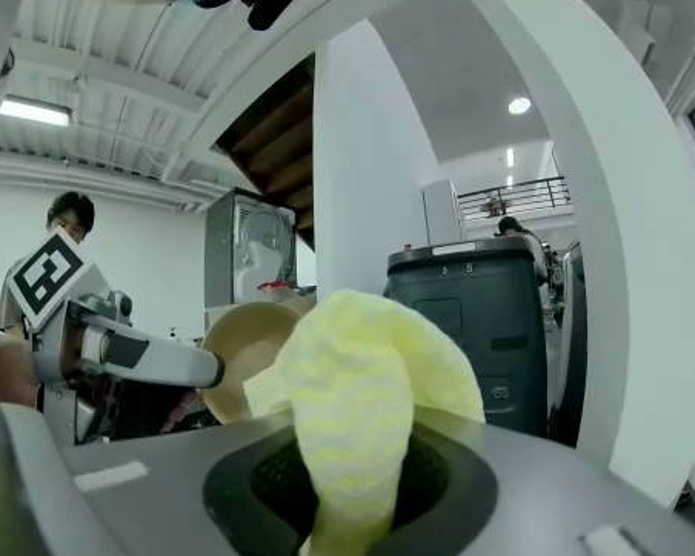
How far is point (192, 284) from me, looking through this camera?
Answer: Approximately 2.80 meters.
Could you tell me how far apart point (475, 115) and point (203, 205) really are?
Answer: Approximately 5.21 meters.
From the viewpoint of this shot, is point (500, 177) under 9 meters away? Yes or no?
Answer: Yes.
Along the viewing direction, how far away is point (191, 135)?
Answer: Approximately 1.66 meters.
